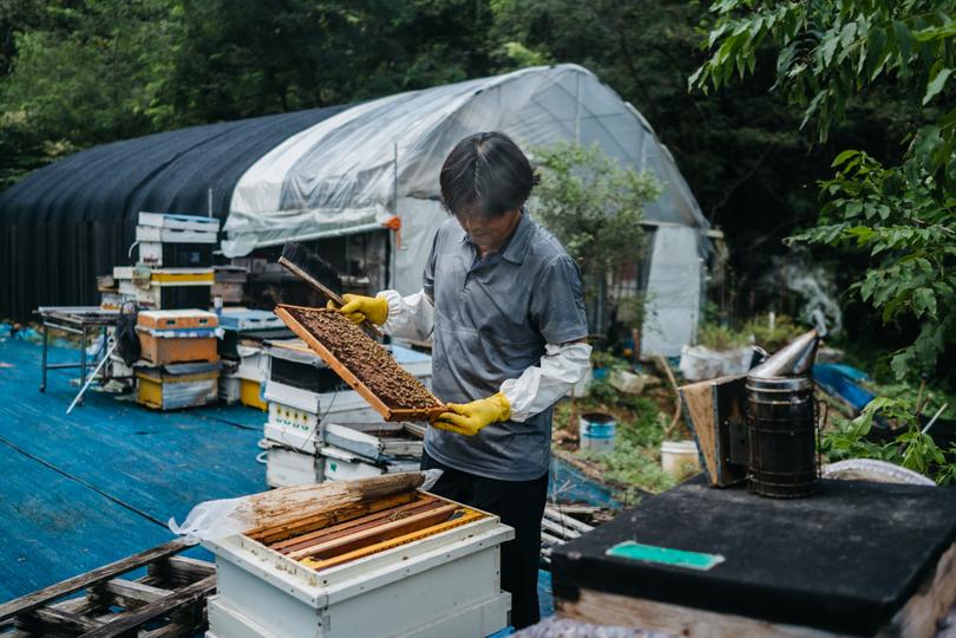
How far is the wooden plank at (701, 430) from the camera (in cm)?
210.7
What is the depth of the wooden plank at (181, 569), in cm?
392.0
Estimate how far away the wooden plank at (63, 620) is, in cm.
342.4
